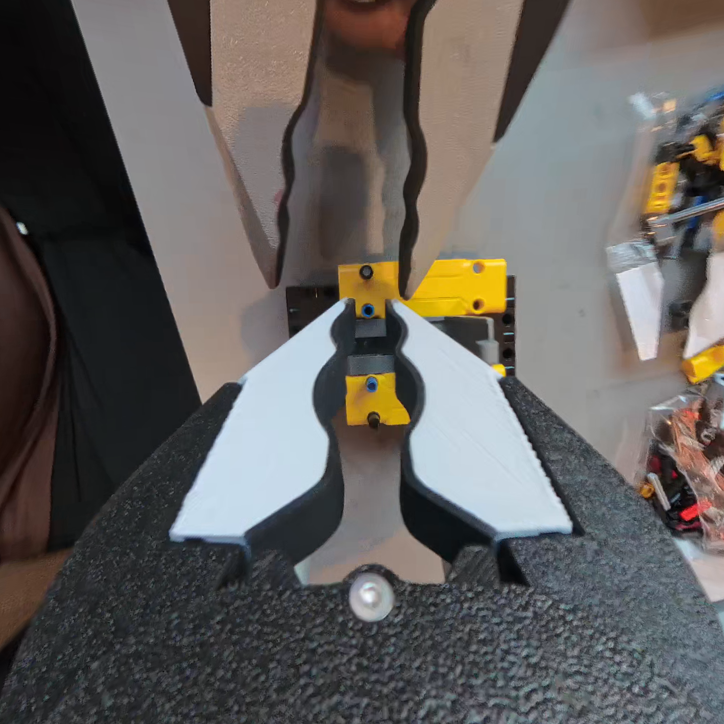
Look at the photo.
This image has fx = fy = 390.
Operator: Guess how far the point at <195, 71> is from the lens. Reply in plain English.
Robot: 4.0 in, roughly.
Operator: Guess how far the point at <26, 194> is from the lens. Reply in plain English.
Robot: 11.4 in, roughly.
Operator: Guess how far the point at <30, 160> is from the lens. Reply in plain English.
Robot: 11.4 in, roughly.
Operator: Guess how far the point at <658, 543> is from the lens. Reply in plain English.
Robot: 2.4 in, roughly.
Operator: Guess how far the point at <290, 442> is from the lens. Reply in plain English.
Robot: 3.2 in, roughly.
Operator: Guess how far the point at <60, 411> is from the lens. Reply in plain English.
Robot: 11.9 in, roughly.
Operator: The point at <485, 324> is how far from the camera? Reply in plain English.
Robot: About 6.3 in.
